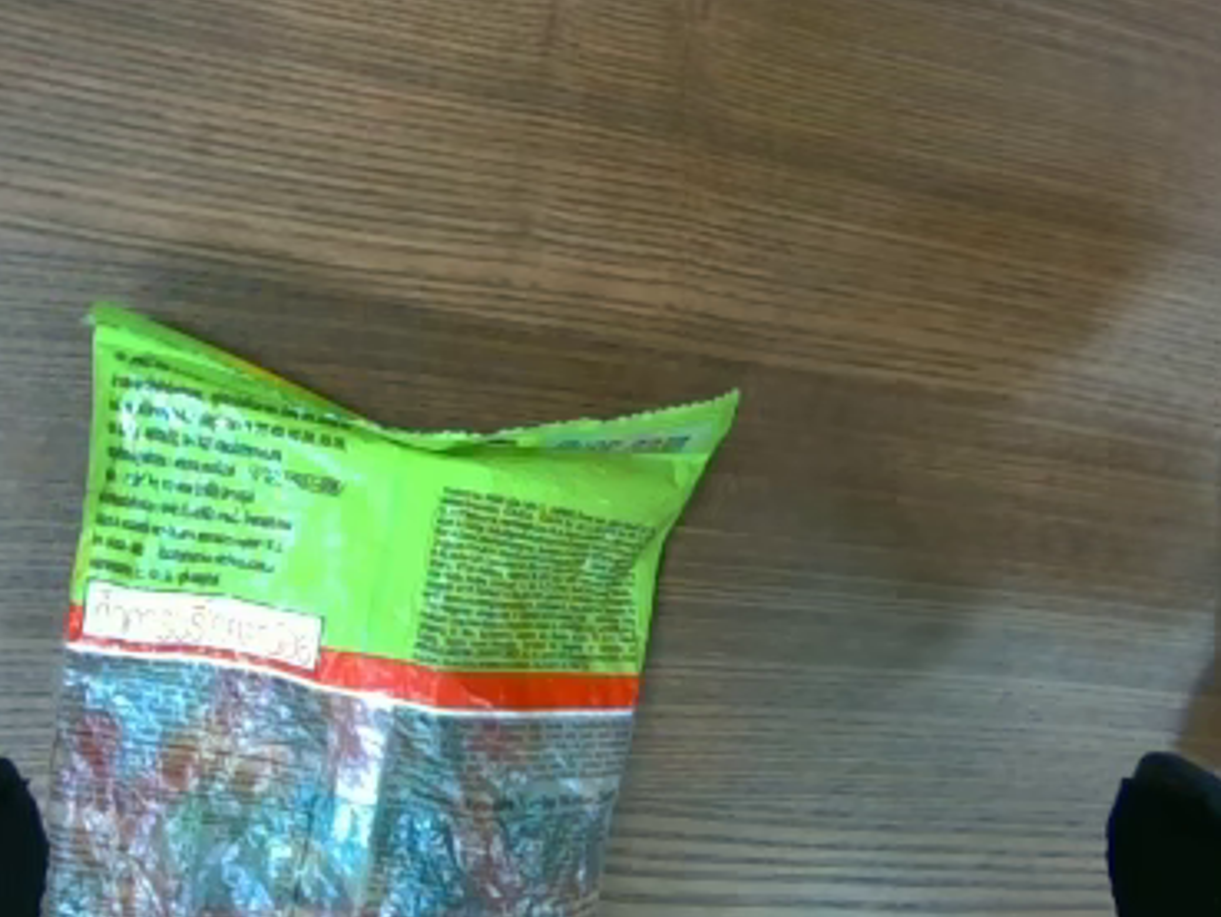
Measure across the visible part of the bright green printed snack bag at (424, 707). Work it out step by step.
Physical size: about 12.6 cm
Endpoints: (69, 666), (631, 732)
Size in the image = sqrt((631 - 69)^2 + (732 - 666)^2) = 566 px
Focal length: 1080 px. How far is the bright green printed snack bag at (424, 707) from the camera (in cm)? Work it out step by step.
Distance from the camera = focal length * physical size / size in the image = 1080 * 12.6 / 566 = 24.0 cm
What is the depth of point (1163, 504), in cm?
32.1
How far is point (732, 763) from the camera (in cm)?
28.7
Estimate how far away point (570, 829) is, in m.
0.248
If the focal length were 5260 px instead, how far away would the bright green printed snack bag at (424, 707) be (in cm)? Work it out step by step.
Distance from the camera = focal length * physical size / size in the image = 5260 * 12.6 / 566 = 117.1 cm
